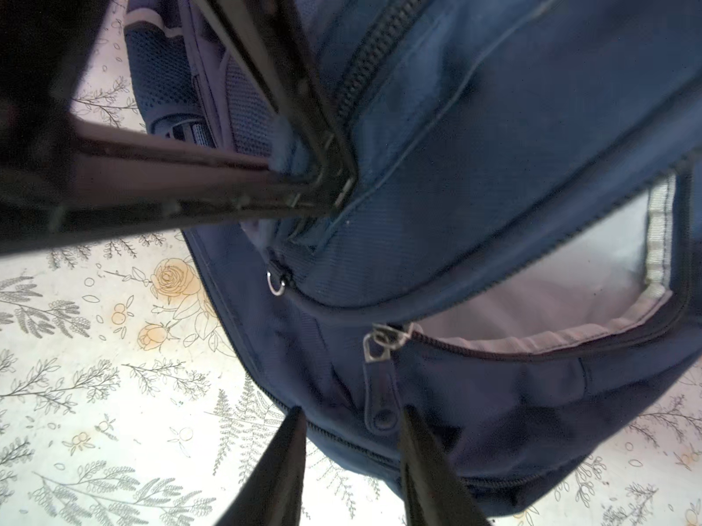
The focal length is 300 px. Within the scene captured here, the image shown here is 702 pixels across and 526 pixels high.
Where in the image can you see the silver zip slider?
(381, 343)

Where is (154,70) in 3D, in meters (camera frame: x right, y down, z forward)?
(-0.106, -0.097, 0.157)

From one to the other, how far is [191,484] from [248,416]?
0.163 feet

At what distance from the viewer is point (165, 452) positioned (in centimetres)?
19.6

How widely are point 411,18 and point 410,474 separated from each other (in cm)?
10.5

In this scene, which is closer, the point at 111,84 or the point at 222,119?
the point at 222,119

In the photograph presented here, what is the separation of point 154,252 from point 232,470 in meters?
0.15

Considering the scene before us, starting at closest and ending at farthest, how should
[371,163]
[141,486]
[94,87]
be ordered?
1. [371,163]
2. [141,486]
3. [94,87]

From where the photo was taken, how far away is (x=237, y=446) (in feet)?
0.66

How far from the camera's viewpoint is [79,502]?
0.19 meters

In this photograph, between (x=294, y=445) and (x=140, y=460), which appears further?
(x=140, y=460)

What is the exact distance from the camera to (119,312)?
207 millimetres

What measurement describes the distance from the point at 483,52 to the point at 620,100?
0.086ft

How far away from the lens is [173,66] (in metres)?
0.16

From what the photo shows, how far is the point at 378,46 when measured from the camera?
2.56 inches

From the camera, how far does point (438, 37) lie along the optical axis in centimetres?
6.1

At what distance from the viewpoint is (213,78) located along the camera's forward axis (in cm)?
14.3

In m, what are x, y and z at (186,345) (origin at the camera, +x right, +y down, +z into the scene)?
(-0.115, 0.054, 0.208)
